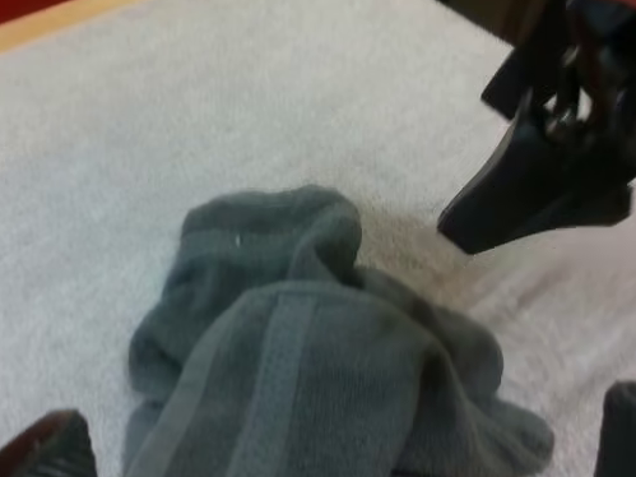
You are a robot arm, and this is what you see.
the depth at the point at (268, 153) (inches)?
22.9
the depth at the point at (566, 147) (inches)?
10.9
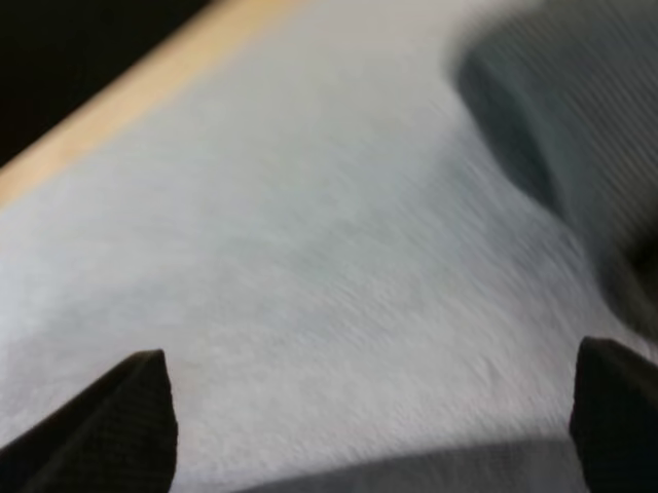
the depth at the point at (408, 381) (inches)?
11.1
the depth at the point at (65, 219) (inches)?
20.8
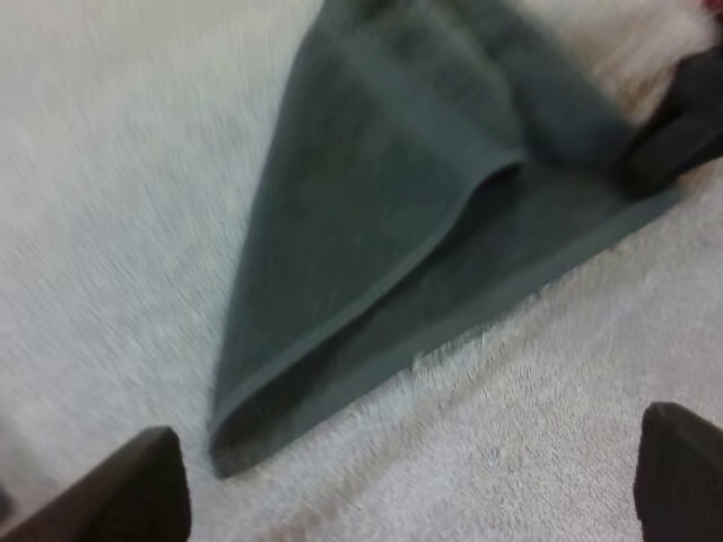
the depth at the point at (384, 482) (inches)?
12.2
the depth at the point at (345, 356) (inches)?
12.7
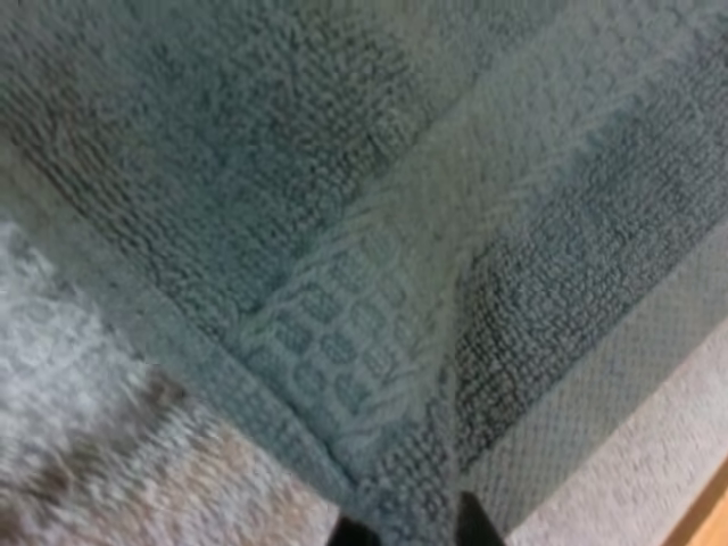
the depth at the point at (96, 391) (inches)?
3.9
the depth at the point at (383, 85) (inches)?
4.3
